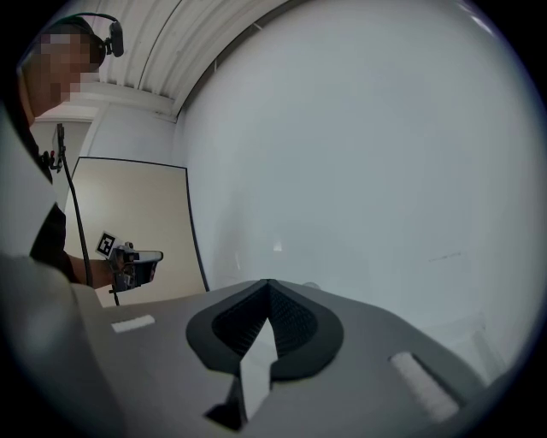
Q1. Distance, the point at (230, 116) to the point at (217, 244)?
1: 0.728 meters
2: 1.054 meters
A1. 1: 0.728 meters

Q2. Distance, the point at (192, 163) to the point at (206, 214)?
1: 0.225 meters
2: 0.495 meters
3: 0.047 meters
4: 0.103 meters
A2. 2: 0.495 meters

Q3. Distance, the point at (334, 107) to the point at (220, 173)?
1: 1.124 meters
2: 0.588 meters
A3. 2: 0.588 meters

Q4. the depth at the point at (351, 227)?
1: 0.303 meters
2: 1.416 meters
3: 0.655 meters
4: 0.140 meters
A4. 1: 0.303 meters

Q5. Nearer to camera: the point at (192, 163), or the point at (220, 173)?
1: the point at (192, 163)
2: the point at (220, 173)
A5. 2: the point at (220, 173)

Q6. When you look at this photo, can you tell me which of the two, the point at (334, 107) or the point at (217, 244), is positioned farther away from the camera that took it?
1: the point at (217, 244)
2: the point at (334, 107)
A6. 1: the point at (217, 244)

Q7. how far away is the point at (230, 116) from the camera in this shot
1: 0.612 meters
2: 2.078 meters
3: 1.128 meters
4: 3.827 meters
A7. 1: 0.612 meters

